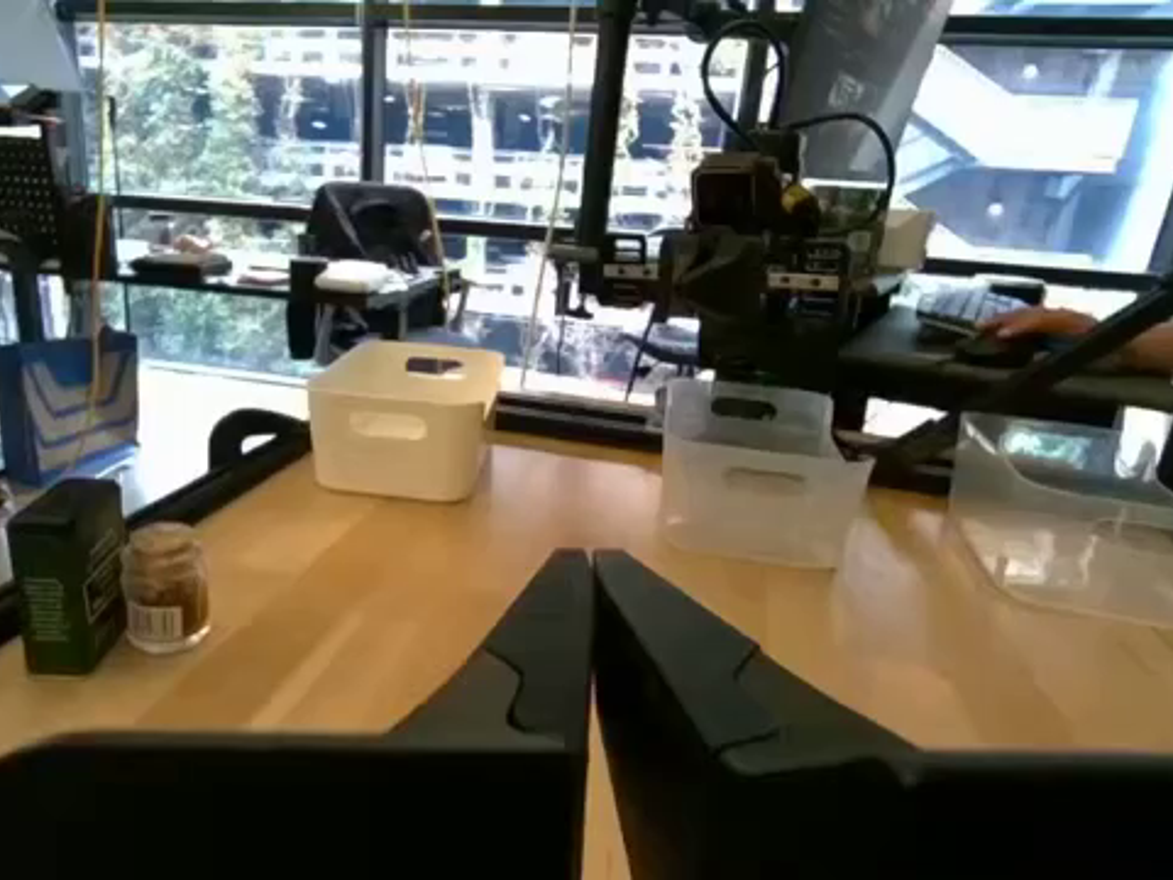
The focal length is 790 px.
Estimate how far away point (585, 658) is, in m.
0.072
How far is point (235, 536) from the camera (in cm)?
52.9
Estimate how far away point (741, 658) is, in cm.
7.2
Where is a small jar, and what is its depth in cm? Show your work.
Position in the image: (162, 553)
Edges: (161, 523), (169, 650)
Apparent size = √((169 − 161)² + (650 − 523)²) = 127 px
Physical size ≈ 6.4 cm
Distance = focal length × physical size ÷ apparent size = 790 × 6.4 ÷ 127 = 39.8 cm
